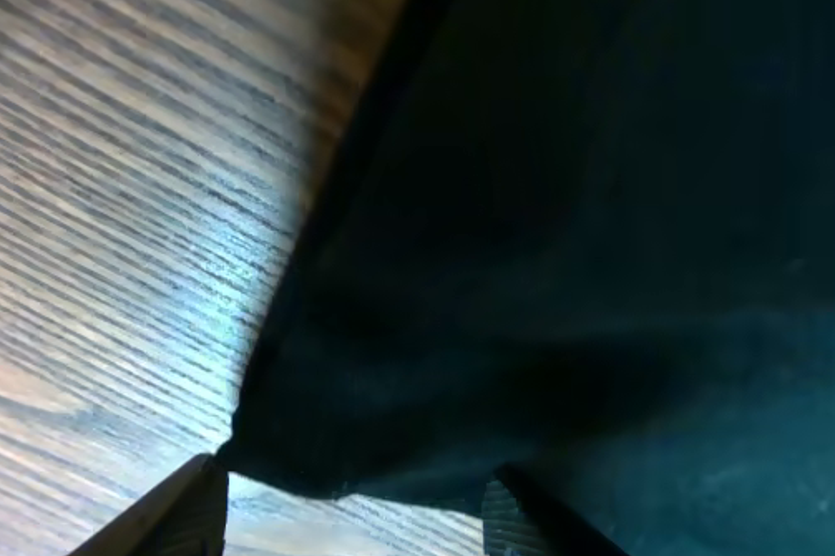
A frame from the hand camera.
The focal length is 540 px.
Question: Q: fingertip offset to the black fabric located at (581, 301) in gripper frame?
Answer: Right: 3.2 cm, up: 3.8 cm and back: 0.3 cm

